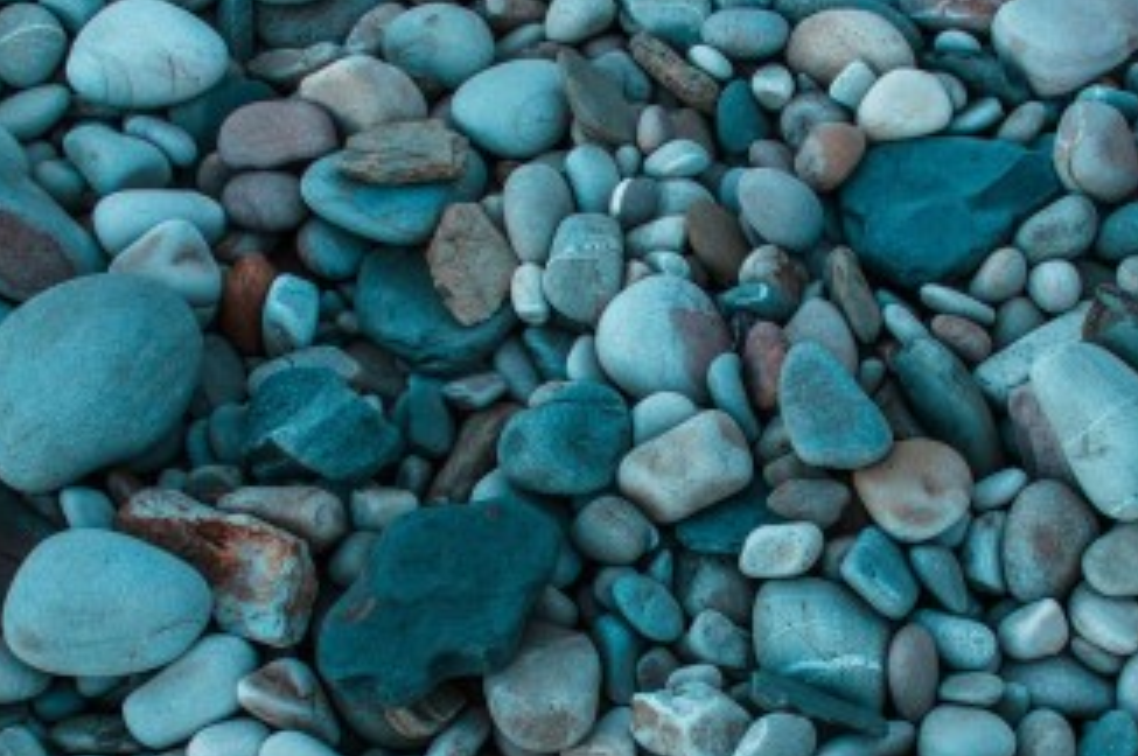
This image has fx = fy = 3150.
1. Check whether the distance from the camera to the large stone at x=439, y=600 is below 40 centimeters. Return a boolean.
False
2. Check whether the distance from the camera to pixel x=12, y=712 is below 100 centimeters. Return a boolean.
True
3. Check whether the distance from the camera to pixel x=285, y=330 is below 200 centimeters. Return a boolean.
True
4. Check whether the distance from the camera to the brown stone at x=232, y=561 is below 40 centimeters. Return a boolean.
False
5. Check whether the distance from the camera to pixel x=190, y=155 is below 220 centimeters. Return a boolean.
True
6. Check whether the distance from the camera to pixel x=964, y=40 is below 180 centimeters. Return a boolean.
True
